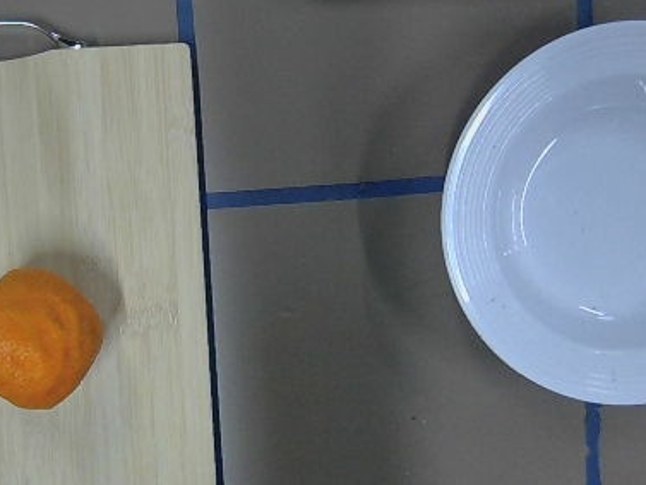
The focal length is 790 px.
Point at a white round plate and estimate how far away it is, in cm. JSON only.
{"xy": [609, 244], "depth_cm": 48.8}
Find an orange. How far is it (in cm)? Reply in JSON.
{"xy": [29, 338], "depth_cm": 42.8}
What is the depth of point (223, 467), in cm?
49.7
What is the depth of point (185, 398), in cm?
48.2
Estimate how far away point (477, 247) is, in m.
0.47
